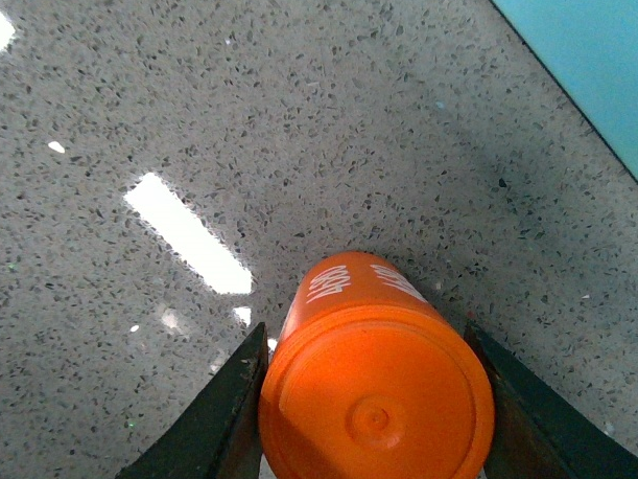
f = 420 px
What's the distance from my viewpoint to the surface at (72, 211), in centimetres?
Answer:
about 15.7 cm
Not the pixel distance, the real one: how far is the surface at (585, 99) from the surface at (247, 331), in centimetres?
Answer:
about 14.7 cm
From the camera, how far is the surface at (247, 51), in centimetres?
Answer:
about 15.2 cm
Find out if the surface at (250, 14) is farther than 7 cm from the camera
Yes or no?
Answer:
yes
